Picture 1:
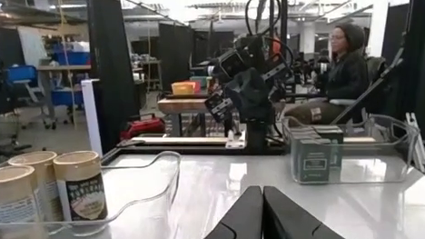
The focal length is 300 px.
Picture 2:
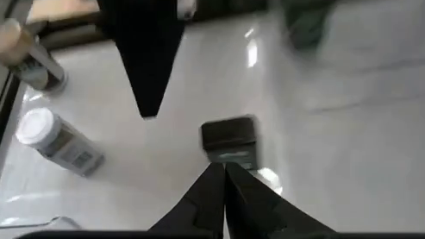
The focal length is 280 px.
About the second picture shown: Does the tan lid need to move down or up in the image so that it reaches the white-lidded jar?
down

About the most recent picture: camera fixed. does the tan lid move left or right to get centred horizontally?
right

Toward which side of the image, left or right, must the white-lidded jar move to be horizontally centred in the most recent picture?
right

